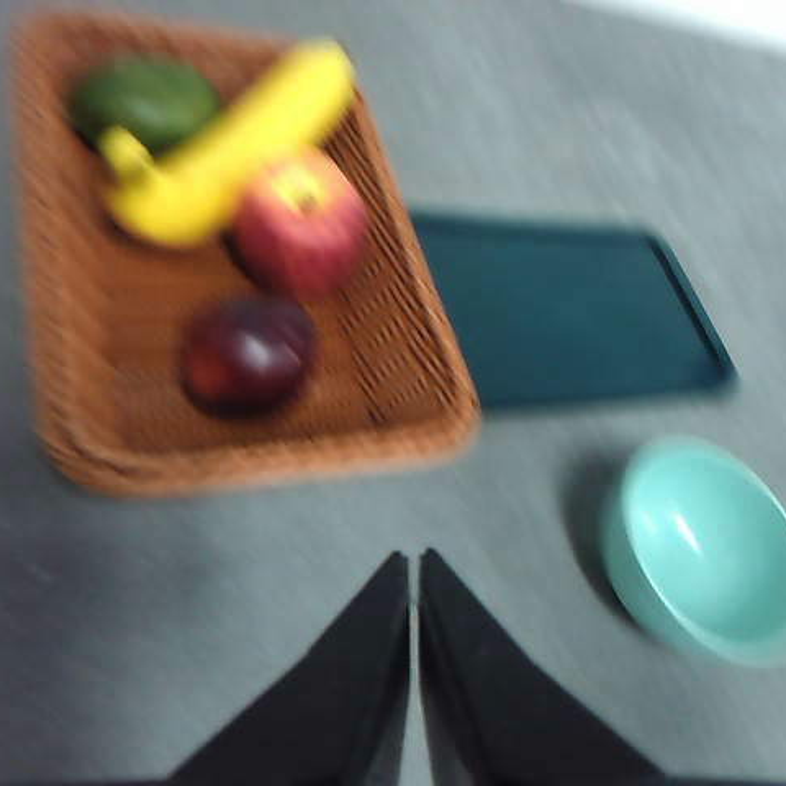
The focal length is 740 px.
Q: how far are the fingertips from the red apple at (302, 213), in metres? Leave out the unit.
0.287
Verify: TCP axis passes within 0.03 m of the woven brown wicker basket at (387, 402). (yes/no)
No
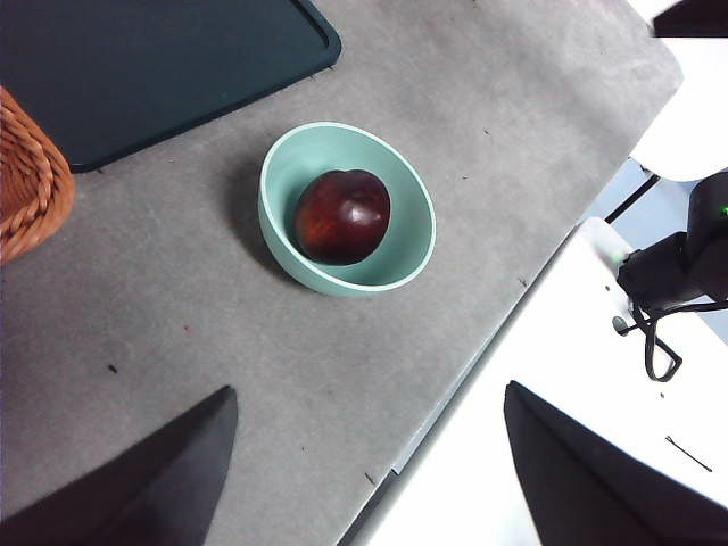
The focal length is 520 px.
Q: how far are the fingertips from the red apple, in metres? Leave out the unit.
0.208
